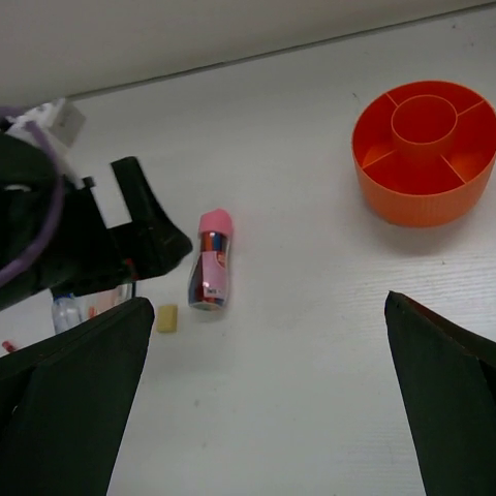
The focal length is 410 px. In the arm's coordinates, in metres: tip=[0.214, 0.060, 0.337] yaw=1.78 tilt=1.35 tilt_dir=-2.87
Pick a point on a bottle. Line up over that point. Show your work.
Bottle: at (210, 278)
Spot straight below the gripper: (363, 402)
Offset right in the picture ≈ -0.161 m
Offset up in the picture ≈ 0.139 m
Picture right, in the arm's axes = (cos(yaw), sin(yaw)) = (cos(1.78), sin(1.78)) = (-0.208, 0.978)
Picture up, in the arm's axes = (-sin(yaw), cos(yaw)) = (-0.978, -0.208)
Move = offset right × picture right + offset up × picture up = -0.161 × (-0.208, 0.978) + 0.139 × (-0.978, -0.208) = (-0.102, -0.186) m
New position = tip + move = (0.214, 0.060) + (-0.102, -0.186) = (0.112, -0.126) m
Distance to move = √((-0.102)² + (-0.186)²) = 0.212 m
Already lined up (within 0.02 m)? 0.212 ≥ 0.02, so no
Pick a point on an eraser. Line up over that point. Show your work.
Eraser: at (166, 320)
Spot straight below the gripper: (363, 402)
Offset right in the picture ≈ -0.234 m
Offset up in the picture ≈ 0.105 m
Picture right, in the arm's axes = (cos(yaw), sin(yaw)) = (cos(1.78), sin(1.78)) = (-0.208, 0.978)
Picture up, in the arm's axes = (-sin(yaw), cos(yaw)) = (-0.978, -0.208)
Move = offset right × picture right + offset up × picture up = -0.234 × (-0.208, 0.978) + 0.105 × (-0.978, -0.208) = (-0.054, -0.251) m
New position = tip + move = (0.214, 0.060) + (-0.054, -0.251) = (0.160, -0.191) m
Distance to move = √((-0.054)² + (-0.251)²) = 0.257 m
Already lined up (within 0.02 m)? 0.257 ≥ 0.02, so no
